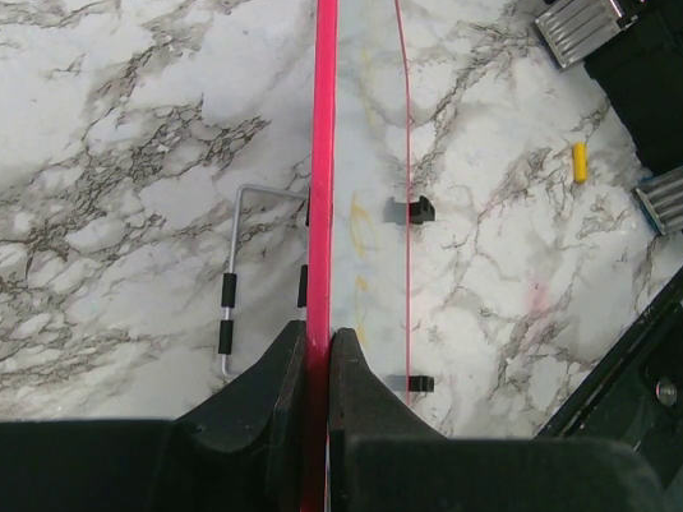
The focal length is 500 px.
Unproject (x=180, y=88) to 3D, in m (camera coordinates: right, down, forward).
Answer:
(-0.129, -0.134, 0.405)

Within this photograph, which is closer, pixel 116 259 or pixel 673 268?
pixel 116 259

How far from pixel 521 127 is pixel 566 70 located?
0.350ft

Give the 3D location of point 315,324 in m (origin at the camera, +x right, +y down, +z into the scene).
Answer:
(-0.006, 0.018, 0.127)

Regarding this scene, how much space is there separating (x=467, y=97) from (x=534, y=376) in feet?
0.93

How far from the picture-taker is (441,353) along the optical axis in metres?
0.45

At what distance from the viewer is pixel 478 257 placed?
1.577 feet

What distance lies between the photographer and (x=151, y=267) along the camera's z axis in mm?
371

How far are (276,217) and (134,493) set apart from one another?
38.7 centimetres

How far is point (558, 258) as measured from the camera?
51.8 cm

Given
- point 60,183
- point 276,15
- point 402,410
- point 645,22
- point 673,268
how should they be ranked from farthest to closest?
1. point 673,268
2. point 645,22
3. point 276,15
4. point 60,183
5. point 402,410

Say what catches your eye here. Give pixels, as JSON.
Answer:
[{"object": "bent wire stand", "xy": [232, 285]}]

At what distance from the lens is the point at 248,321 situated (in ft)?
1.27

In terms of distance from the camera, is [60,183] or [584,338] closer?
[60,183]

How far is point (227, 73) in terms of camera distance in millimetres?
422

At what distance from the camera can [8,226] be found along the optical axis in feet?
1.12

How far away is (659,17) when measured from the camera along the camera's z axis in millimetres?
478

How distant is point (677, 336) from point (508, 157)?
0.913ft
